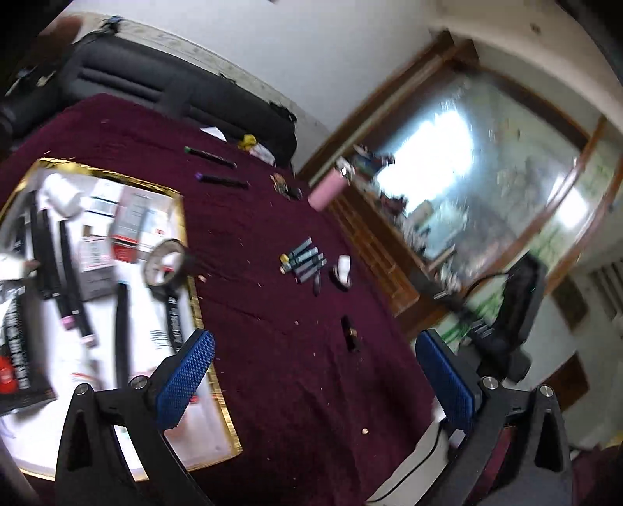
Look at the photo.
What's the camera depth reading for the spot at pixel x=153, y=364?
around 14.1 centimetres
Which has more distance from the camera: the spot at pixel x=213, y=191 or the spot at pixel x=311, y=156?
the spot at pixel x=311, y=156
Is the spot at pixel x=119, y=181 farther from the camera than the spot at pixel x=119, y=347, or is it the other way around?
the spot at pixel x=119, y=181
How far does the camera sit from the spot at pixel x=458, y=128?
around 113.7 centimetres
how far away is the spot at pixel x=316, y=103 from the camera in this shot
around 159.4 centimetres
